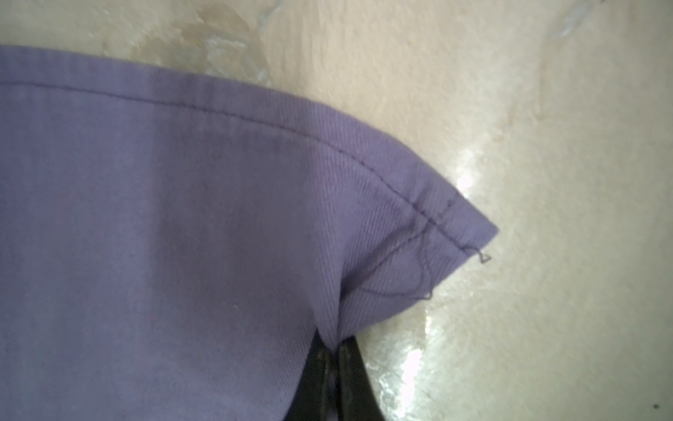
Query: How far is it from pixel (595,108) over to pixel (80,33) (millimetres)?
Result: 192
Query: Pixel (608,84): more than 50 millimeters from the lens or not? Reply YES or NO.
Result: YES
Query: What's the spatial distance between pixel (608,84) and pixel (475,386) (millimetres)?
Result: 116
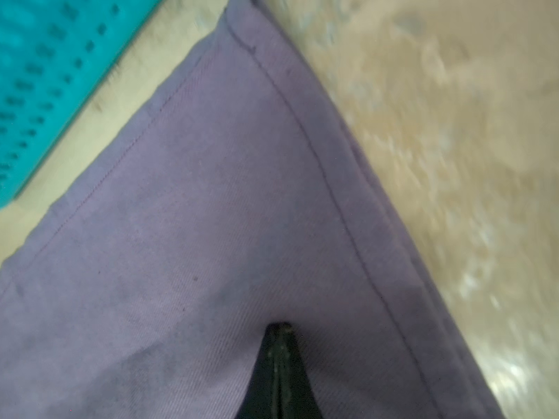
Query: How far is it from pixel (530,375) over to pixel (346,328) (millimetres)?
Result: 54
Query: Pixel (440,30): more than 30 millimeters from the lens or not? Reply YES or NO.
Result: YES
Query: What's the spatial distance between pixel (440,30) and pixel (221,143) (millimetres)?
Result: 89
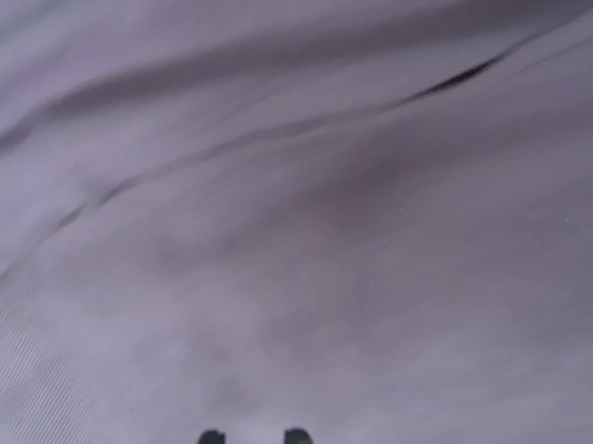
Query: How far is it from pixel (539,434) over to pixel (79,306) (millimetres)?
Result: 154
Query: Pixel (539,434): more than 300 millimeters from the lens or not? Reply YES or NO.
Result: NO
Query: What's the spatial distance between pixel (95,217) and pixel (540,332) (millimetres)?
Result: 148
